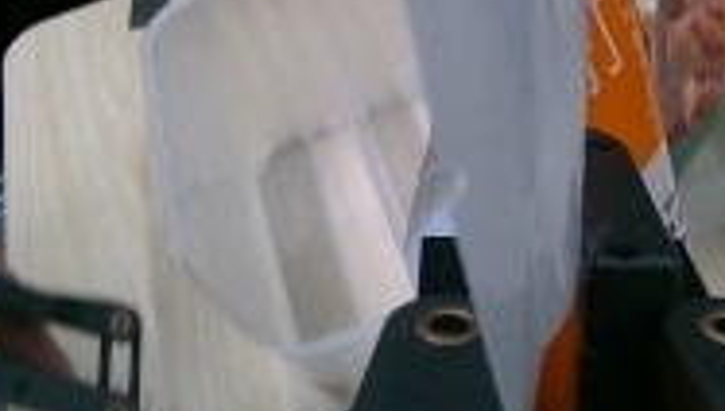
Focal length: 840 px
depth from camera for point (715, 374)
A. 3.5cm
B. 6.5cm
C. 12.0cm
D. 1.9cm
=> B
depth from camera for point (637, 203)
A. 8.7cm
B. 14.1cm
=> A
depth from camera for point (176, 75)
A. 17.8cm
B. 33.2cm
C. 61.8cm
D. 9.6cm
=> B
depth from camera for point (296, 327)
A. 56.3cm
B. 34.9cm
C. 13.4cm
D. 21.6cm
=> B
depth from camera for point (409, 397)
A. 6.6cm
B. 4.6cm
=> A
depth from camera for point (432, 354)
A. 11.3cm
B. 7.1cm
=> B
